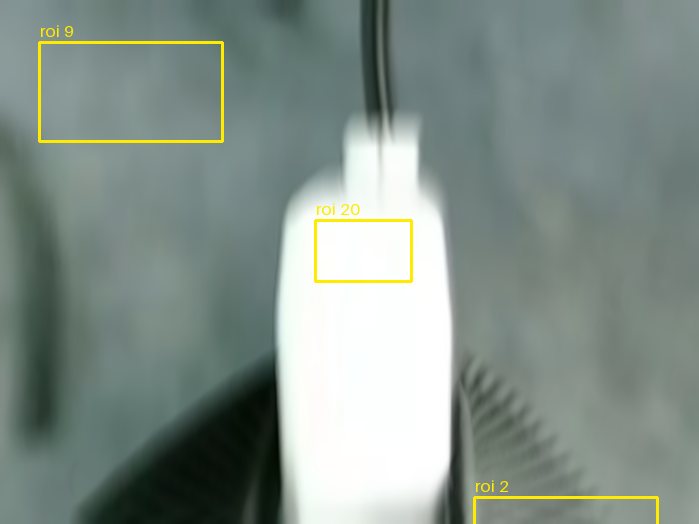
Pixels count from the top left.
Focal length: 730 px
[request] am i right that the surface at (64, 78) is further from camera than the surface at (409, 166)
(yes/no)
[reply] Yes
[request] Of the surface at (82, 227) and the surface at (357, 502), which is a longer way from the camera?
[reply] The more distant is the surface at (82, 227).
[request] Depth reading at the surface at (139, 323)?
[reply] It's roughly 6.3 in from the lens.
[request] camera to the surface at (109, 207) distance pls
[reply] About 6.1 in.
